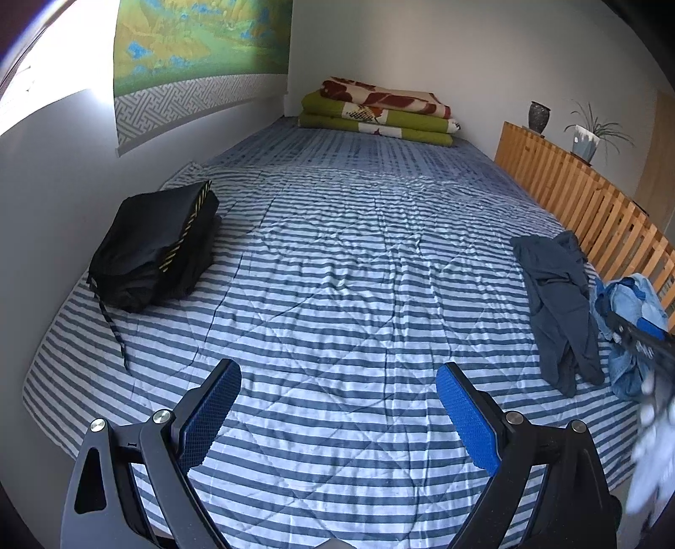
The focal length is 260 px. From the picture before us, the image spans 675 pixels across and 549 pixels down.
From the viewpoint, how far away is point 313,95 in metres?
1.130

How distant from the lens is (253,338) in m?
0.331

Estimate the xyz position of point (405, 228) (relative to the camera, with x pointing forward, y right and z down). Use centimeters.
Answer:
(52.9, 14.2, -11.7)

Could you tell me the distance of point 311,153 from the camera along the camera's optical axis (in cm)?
90.3

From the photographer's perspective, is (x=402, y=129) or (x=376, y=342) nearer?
(x=376, y=342)

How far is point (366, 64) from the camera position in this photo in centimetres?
123.7

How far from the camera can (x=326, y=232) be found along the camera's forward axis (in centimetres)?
50.5

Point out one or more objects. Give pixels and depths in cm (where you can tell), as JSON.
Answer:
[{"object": "striped bed", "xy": [338, 270], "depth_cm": 42.5}, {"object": "crumpled dark grey garment", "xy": [557, 296], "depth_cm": 35.8}, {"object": "slatted wooden rail", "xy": [591, 211]}, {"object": "dark vase", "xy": [539, 116]}, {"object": "light blue denim garment", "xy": [625, 301]}, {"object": "folded black garment", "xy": [156, 245], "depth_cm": 33.6}]

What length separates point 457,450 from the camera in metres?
0.231

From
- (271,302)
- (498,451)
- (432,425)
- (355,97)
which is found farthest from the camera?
(355,97)

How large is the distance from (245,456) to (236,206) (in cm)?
52.6

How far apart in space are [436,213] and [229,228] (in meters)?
0.474

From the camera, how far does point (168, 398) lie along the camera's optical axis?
256 millimetres

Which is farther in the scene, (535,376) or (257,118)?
(257,118)

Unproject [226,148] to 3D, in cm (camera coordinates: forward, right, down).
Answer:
(96.4, -48.8, -59.4)

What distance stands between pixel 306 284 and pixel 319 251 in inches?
3.27

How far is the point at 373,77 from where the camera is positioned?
130.0cm

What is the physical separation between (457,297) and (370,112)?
46.45 inches
